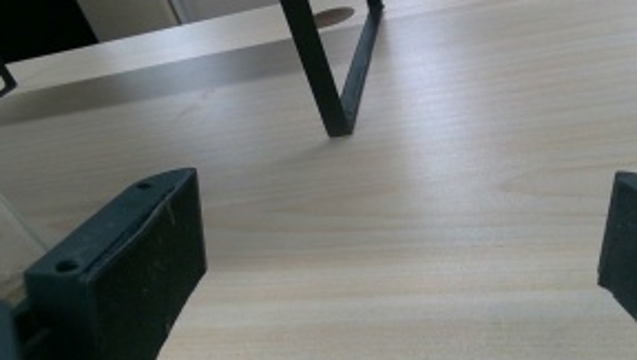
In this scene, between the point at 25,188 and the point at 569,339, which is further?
the point at 25,188

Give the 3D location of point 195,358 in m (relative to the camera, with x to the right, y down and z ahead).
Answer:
(-0.037, 0.054, 0.151)

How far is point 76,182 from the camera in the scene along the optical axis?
281 mm

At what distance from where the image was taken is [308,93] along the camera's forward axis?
0.938ft

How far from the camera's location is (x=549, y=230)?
0.150 m

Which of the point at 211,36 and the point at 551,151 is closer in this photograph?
the point at 551,151

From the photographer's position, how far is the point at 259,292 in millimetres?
166

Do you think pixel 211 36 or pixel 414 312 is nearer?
pixel 414 312

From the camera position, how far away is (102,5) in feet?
5.294

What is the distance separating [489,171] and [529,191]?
0.019 metres

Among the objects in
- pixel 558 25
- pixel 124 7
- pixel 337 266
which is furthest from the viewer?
pixel 124 7

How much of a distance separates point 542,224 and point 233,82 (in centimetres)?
24.1

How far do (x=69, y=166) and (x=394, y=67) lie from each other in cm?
20.5

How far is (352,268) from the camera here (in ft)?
0.535

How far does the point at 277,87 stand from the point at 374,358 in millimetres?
212

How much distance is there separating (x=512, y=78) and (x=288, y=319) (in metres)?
0.164

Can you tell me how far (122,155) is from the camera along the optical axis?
0.291 meters

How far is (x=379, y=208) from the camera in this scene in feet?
0.601

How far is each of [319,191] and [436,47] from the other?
13.9 cm

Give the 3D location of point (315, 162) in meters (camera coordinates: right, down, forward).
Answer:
(-0.001, -0.008, 0.227)

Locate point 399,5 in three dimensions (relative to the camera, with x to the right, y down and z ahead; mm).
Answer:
(64, -138, 371)

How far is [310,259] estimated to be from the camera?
0.565ft

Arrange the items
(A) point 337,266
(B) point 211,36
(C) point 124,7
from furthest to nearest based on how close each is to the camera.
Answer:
(C) point 124,7 → (B) point 211,36 → (A) point 337,266
